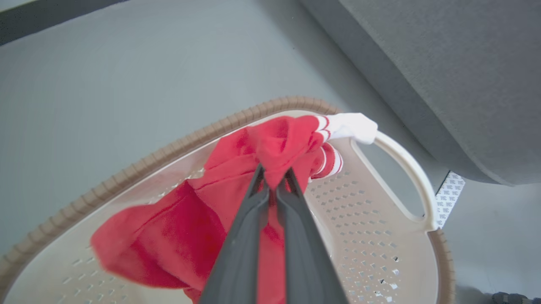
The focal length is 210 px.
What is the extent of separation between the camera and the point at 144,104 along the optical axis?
11.36 inches

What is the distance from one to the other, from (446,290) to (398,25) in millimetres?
261

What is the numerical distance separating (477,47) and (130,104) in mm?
408

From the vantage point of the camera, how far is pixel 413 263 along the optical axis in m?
0.168

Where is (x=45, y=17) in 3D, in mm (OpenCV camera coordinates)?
(-297, -171, 252)

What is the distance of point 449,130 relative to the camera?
24.6 centimetres

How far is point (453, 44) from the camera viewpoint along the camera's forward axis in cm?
20.0

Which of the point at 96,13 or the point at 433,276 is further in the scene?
the point at 96,13

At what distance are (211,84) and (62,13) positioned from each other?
218mm

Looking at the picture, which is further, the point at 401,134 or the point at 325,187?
the point at 401,134

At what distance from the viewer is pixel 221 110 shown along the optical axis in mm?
306

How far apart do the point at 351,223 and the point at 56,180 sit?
1.119 feet

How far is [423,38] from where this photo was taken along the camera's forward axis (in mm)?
217

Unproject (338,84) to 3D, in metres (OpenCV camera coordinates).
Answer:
(0.115, -0.102, 0.341)

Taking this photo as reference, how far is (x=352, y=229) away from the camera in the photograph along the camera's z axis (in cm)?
21.4

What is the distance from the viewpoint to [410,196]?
1.131ft

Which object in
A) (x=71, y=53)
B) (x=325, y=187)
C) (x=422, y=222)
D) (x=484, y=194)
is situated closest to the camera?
(x=422, y=222)

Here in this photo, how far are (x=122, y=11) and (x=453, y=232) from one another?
0.650 meters

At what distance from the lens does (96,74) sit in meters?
0.284

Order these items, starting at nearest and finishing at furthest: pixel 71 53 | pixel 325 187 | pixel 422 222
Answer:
pixel 422 222 → pixel 325 187 → pixel 71 53

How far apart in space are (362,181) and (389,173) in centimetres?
21.1

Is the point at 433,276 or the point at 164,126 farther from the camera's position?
the point at 164,126

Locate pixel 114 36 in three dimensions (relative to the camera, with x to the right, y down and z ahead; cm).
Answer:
(-22.6, -16.1, 29.4)
